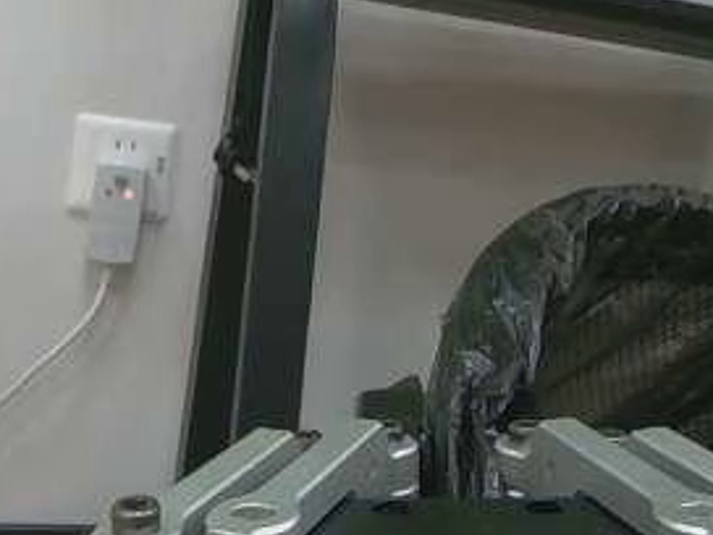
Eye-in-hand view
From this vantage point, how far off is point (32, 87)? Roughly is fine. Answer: approximately 87 centimeters
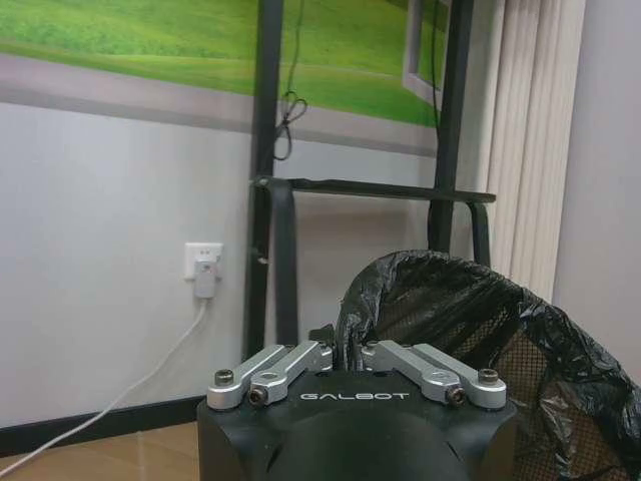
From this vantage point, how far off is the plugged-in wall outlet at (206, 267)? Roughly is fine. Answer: approximately 89 centimeters
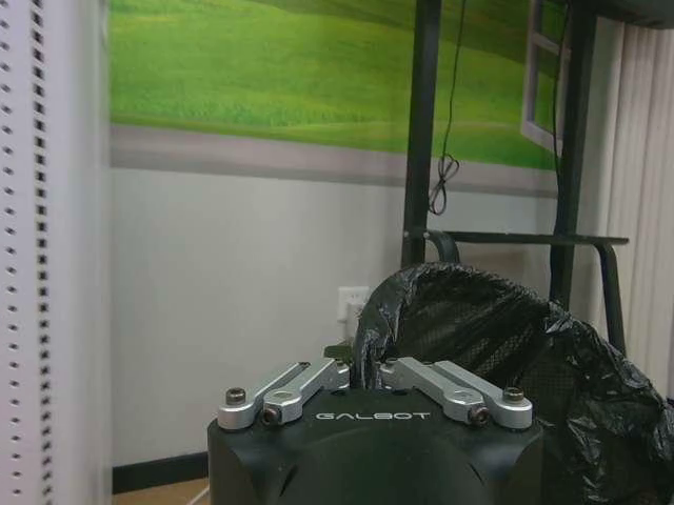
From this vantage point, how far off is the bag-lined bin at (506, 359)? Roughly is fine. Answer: approximately 28 centimeters
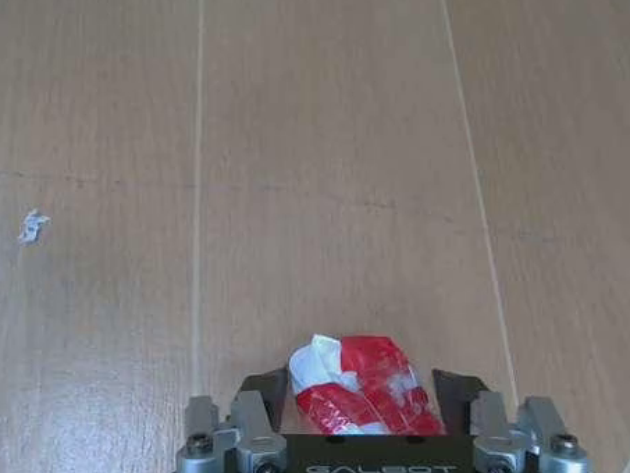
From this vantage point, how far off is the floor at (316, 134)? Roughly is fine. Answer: approximately 27 centimeters
